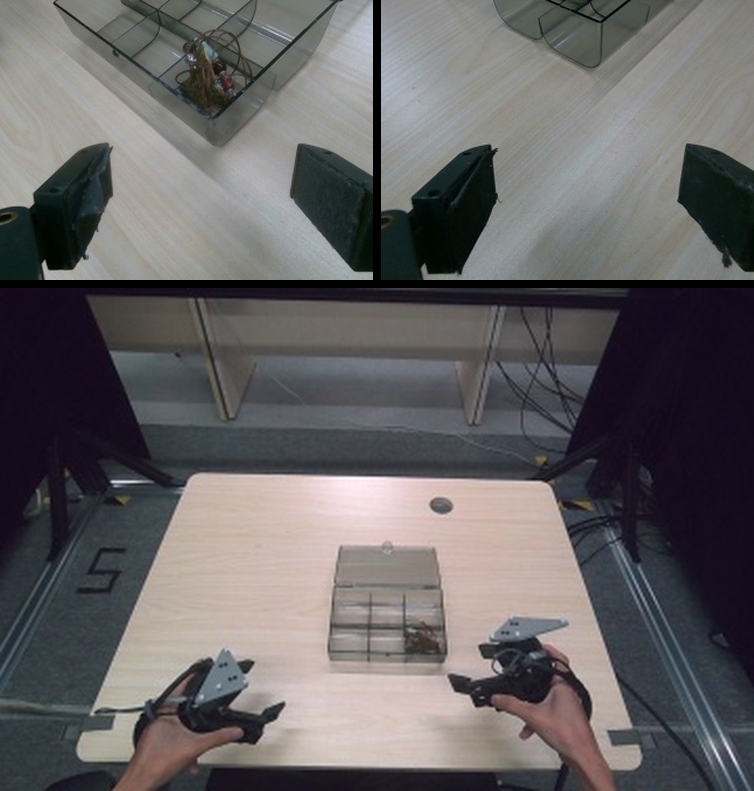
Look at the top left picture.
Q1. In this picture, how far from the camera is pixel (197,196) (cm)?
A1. I'd estimate 16.3 cm.

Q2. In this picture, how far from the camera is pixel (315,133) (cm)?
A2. I'd estimate 17.3 cm.

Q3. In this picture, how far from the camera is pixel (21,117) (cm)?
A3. I'd estimate 21.5 cm.

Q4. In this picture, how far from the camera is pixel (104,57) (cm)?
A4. I'd estimate 21.6 cm.

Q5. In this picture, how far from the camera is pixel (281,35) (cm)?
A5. I'd estimate 21.6 cm.

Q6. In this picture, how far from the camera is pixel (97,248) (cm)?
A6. I'd estimate 15.6 cm.

